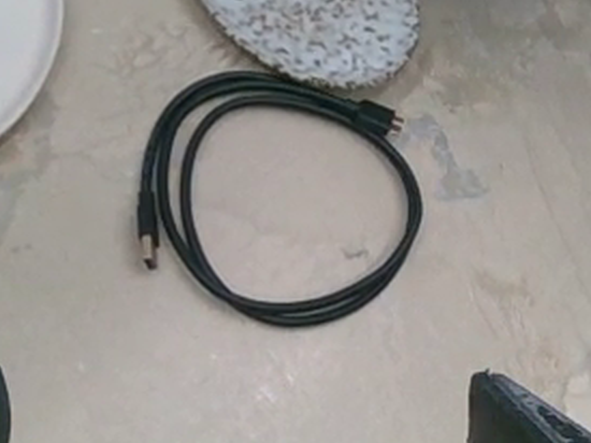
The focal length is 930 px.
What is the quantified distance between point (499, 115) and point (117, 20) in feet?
0.727

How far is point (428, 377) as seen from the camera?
17.90 inches

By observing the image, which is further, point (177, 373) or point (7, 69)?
point (7, 69)

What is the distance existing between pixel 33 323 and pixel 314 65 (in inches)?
8.21

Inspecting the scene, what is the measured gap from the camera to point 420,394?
0.449 metres

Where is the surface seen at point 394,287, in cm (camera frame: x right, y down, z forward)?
(5.0, 3.3, 47.0)

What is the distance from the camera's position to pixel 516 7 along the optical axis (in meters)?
0.578

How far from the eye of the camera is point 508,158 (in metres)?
0.526

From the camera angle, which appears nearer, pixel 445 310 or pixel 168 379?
pixel 168 379

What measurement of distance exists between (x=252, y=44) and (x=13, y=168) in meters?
0.147

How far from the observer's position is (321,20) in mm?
524

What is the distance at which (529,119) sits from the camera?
543mm

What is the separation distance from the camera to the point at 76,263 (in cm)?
42.6

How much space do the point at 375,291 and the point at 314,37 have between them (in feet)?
0.495

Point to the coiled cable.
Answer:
[297,317]

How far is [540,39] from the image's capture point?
573 millimetres

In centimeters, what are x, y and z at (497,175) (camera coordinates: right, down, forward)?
(11.2, -2.6, 51.9)
